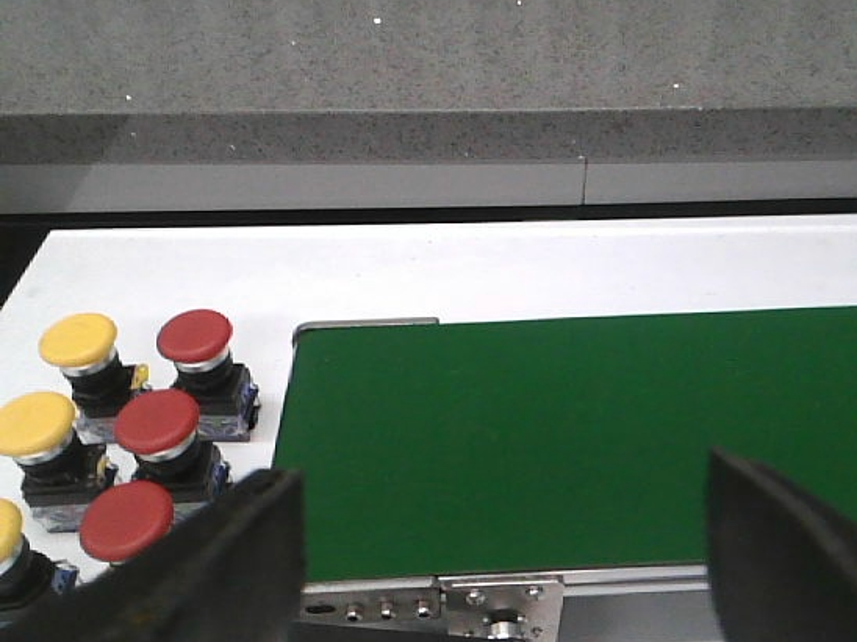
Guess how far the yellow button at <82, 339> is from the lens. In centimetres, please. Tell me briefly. About 40.6 cm from the camera.
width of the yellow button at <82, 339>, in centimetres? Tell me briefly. Close to 3.7 cm.
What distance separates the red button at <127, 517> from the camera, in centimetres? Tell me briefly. Somewhere near 32.9 cm.
